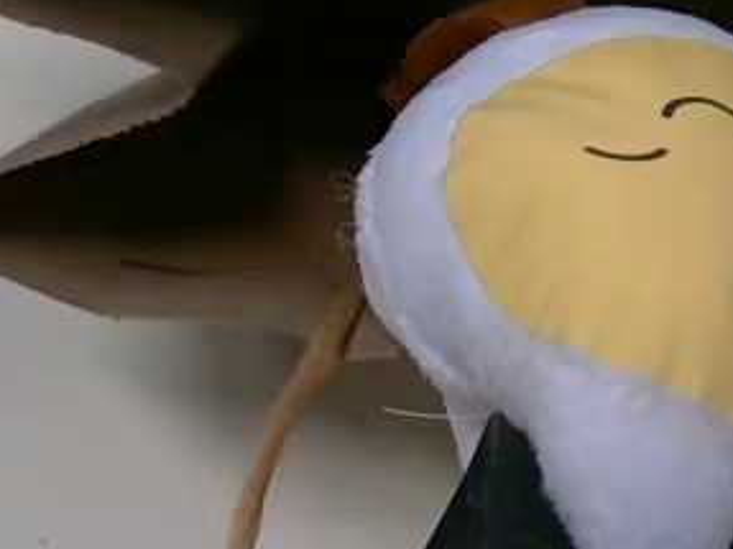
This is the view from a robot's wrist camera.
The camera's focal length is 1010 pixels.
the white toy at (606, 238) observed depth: 8.0 cm
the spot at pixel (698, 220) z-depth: 8.1 cm
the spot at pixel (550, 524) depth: 6.7 cm
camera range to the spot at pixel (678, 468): 6.7 cm
